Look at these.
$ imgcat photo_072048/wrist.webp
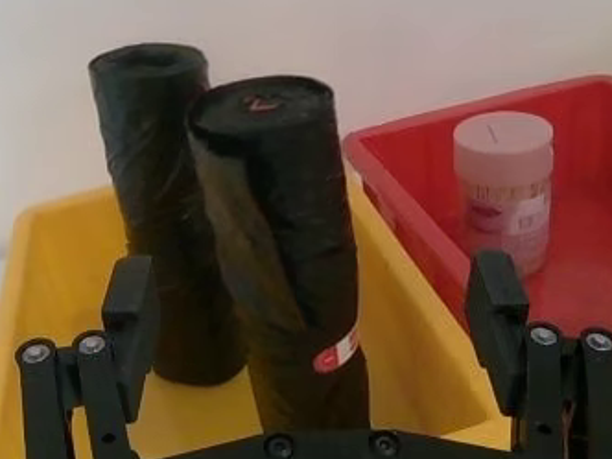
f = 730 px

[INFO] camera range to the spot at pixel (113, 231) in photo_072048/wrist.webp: 16 inches.
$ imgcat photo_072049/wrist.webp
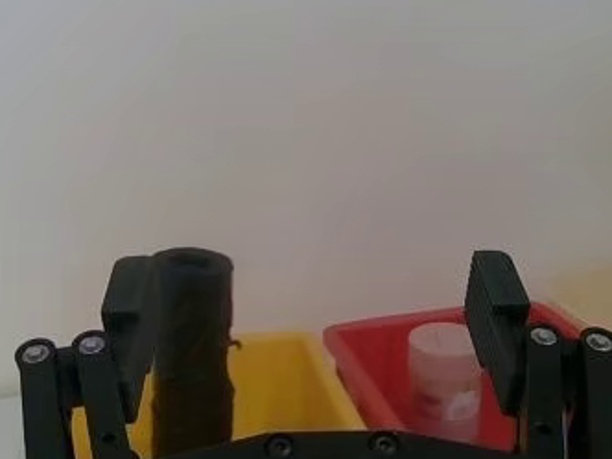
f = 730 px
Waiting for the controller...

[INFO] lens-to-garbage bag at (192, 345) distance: 16 inches.
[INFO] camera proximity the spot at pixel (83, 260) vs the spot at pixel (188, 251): The spot at pixel (188, 251).
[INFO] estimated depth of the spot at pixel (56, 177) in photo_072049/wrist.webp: 22 inches.
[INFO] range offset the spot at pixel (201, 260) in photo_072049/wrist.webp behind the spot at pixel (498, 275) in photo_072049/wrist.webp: 10 inches.
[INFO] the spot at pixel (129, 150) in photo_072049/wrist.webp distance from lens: 22 inches.
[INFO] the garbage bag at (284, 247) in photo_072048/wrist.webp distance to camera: 9 inches.
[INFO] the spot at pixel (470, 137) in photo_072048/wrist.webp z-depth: 15 inches.
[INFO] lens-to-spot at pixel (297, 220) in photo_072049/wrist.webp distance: 24 inches.
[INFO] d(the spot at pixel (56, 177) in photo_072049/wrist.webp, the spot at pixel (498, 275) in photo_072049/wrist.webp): 18 inches.
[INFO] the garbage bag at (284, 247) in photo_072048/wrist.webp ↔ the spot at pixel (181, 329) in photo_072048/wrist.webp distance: 5 inches.
